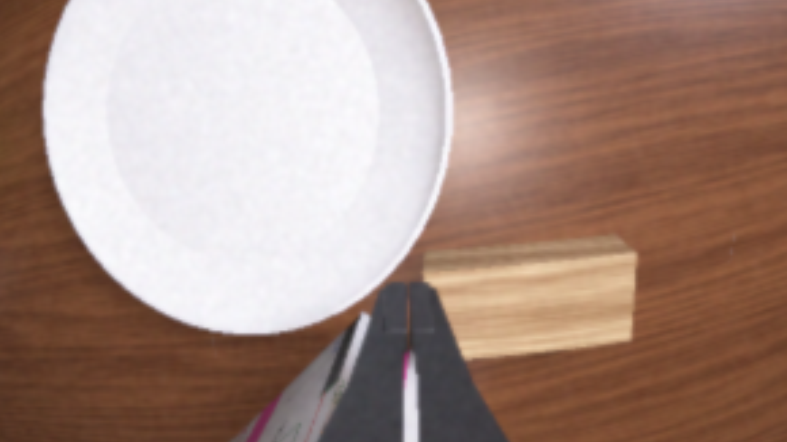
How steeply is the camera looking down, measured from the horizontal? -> Roughly 74°.
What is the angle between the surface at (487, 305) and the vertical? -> Roughly 90°.
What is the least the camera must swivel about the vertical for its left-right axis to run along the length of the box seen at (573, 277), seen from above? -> Roughly 6°.
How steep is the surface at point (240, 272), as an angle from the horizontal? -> Roughly 21°.
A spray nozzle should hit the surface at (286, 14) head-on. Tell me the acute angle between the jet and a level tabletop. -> Roughly 90°.
